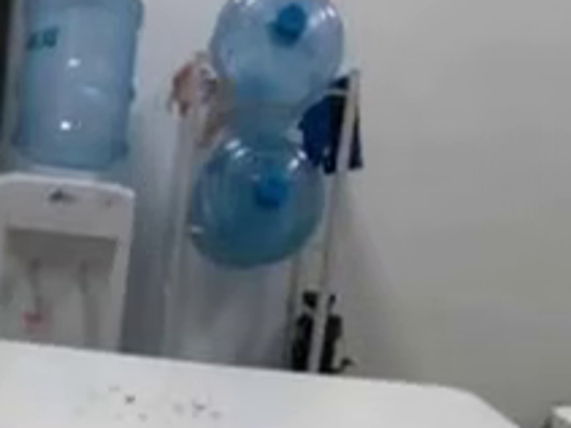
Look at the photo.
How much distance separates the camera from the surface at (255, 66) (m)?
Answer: The camera is 1.808 metres from the surface at (255, 66).
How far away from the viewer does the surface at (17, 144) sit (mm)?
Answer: Roughly 1925 millimetres.
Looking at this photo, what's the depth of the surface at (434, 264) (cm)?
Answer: I'd say 239.2 centimetres.
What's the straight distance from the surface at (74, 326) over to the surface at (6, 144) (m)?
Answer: Looks like 0.476 metres.
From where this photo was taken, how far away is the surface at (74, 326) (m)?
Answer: Close to 1.859 metres.
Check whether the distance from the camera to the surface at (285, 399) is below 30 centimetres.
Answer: no
